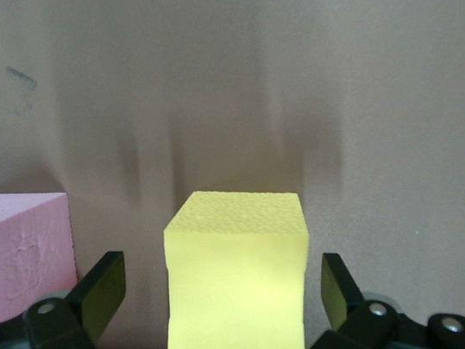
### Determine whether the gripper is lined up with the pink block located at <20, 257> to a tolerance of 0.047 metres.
no

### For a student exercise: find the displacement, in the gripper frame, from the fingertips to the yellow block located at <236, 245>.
The fingertips need to go 0.007 metres to the right, 0.025 metres up and 0.028 metres back.

